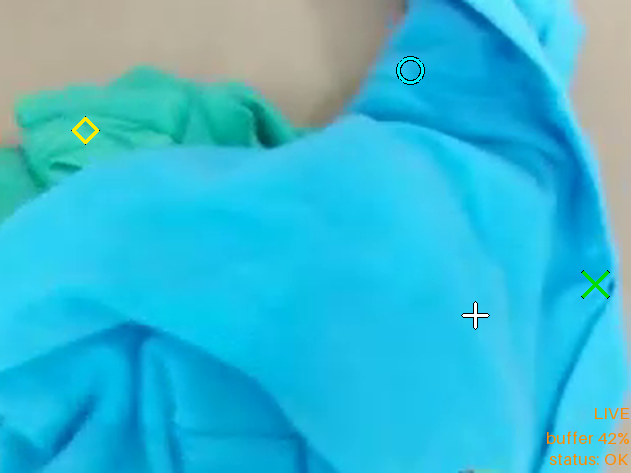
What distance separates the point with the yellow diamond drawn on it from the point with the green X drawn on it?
My estimate is 198 mm.
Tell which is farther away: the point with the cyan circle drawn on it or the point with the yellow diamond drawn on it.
That would be the point with the cyan circle drawn on it.
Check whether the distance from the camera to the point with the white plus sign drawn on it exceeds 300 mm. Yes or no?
No.
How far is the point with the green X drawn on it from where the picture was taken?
I'd estimate 283 mm.
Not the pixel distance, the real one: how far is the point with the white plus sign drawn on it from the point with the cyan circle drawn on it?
They're about 119 mm apart.
